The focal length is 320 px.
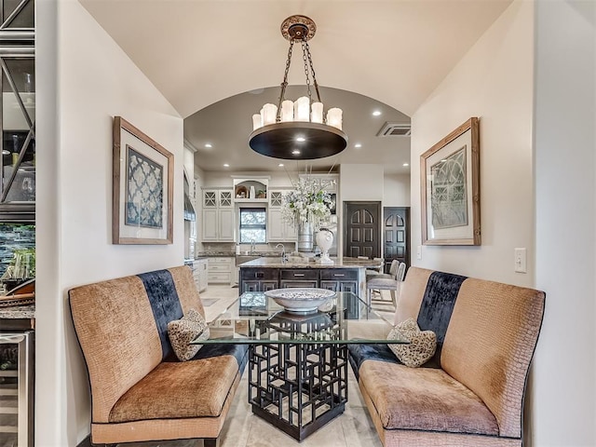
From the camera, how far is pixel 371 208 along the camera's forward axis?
7.60 m

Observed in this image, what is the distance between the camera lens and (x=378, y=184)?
764cm

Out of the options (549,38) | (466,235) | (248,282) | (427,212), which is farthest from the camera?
(248,282)

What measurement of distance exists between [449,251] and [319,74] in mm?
1878

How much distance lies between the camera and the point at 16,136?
1750 mm

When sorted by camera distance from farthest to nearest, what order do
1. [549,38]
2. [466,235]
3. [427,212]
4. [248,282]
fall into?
[248,282], [427,212], [466,235], [549,38]

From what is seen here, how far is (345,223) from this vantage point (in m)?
7.61

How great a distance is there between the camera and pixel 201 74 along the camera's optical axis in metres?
2.64

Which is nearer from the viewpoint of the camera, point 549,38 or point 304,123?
point 549,38

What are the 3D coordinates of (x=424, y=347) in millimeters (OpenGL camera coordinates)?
(778, -766, -1966)

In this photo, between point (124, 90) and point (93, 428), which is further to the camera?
point (124, 90)

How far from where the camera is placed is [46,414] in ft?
4.96

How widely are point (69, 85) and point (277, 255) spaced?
6573 millimetres

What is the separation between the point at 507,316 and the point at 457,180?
3.38 feet

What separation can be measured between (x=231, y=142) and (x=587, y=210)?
17.6ft

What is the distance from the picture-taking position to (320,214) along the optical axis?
4277mm

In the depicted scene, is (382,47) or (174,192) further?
(174,192)

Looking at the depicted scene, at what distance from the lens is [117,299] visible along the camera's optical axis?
5.58 ft

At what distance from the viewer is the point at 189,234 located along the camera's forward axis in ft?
21.0

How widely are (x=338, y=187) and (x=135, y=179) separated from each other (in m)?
6.11

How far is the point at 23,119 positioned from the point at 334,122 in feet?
6.31

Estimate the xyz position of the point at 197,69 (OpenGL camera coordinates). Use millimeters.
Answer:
(-802, 1235, -2557)

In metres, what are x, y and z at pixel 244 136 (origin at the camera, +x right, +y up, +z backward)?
(-0.94, 1.53, -5.60)
